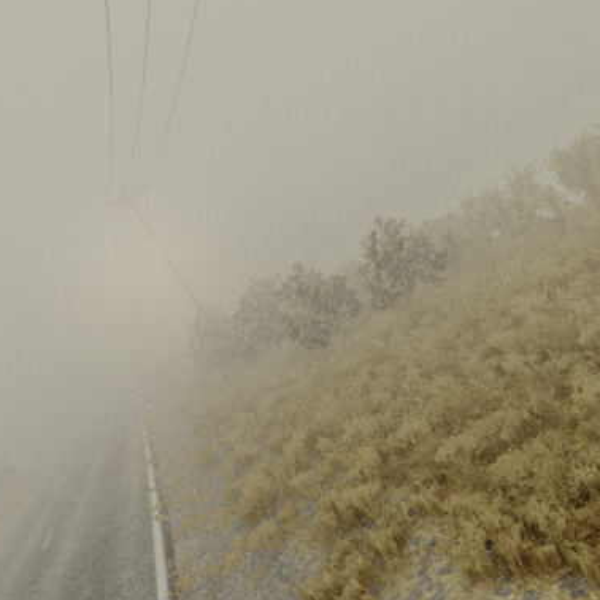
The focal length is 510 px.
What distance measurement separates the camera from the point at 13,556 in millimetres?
17278

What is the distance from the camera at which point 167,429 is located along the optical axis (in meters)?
22.9

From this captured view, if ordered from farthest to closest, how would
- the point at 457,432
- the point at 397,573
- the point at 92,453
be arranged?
1. the point at 92,453
2. the point at 457,432
3. the point at 397,573

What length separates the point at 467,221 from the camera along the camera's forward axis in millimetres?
16732

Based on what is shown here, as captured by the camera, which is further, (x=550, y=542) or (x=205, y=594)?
(x=205, y=594)

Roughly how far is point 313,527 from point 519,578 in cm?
295

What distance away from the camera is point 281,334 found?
2441 centimetres

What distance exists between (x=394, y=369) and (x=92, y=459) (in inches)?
857

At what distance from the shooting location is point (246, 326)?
2447 centimetres

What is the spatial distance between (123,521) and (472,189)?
34.6 meters

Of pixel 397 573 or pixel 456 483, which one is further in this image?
pixel 456 483

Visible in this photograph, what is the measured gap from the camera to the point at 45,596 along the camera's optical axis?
1125 cm

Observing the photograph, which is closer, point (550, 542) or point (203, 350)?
point (550, 542)

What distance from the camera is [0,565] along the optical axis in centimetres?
1727

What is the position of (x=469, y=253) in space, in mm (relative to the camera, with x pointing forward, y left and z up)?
(16610, -5572, 1532)

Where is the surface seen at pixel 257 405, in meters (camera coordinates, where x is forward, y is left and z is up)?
(15.27, 1.25, -3.17)

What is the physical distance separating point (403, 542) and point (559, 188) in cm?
1867

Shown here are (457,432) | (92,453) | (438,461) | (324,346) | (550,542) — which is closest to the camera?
(550,542)

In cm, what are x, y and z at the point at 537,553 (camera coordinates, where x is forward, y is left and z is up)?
(436, -205, -219)

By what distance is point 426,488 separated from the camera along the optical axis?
6.43 m

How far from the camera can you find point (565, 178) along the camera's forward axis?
16969mm
